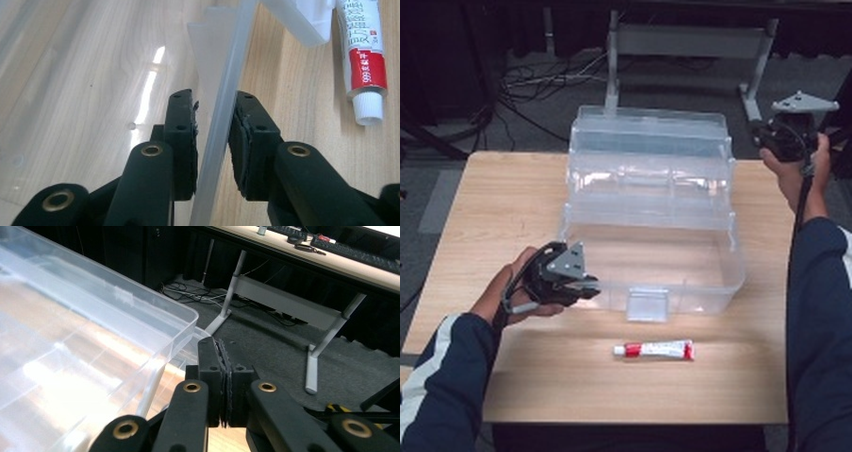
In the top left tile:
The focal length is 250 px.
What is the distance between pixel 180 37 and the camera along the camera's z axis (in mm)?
208

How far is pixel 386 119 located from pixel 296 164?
132 millimetres

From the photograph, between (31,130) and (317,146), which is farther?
(31,130)

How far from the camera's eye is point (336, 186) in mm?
61

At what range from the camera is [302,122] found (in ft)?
0.555

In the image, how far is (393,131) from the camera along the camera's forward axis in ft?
0.525

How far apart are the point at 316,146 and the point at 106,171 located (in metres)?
0.140

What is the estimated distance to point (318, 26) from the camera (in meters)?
0.127

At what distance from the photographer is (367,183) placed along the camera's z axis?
15.1cm

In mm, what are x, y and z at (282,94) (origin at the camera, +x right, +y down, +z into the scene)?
(57, -13, 178)

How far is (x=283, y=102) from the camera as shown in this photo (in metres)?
0.176

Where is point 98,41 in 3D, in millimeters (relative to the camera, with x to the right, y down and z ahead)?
(-88, -62, 218)

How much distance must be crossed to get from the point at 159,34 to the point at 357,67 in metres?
0.147

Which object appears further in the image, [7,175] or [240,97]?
[7,175]

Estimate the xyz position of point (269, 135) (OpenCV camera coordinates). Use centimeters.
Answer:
(2.1, 0.7, 7.9)

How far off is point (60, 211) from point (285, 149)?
62mm

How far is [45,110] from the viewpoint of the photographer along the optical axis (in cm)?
19.7

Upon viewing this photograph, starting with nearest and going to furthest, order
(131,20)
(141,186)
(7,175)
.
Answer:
(141,186) < (7,175) < (131,20)

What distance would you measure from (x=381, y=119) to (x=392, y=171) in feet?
0.103

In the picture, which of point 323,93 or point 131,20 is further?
point 131,20

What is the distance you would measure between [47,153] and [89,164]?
36 mm

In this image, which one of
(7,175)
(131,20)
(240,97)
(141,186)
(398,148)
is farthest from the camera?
(131,20)

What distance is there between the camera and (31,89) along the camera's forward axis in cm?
20.6
